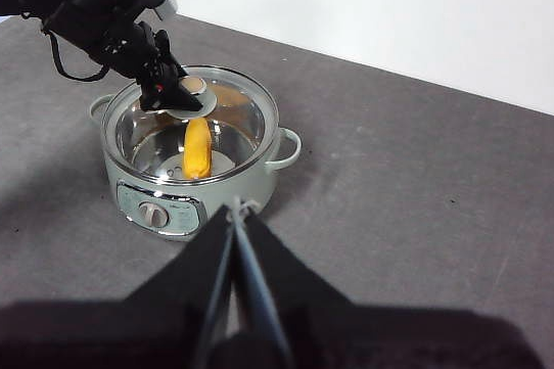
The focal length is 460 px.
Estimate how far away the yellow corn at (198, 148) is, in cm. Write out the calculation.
Actual span ≈ 3.8 cm
Edge pixels: (184, 148), (211, 148)
Span in pixels = 211 − 184 = 27 px
Depth = focal length × actual span / span in pixels = 460 × 3.8 / 27 = 64.7 cm
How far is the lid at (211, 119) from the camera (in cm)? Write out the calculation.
Actual span ≈ 23.5 cm
Edge pixels: (108, 153), (273, 100)
Span in pixels = √((273 − 108)² + (153 − 100)²) = 173 px
Depth = focal length × actual span / span in pixels = 460 × 23.5 / 173 = 62.5 cm
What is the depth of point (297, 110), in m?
0.838
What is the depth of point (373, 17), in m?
0.887
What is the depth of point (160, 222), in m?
0.570
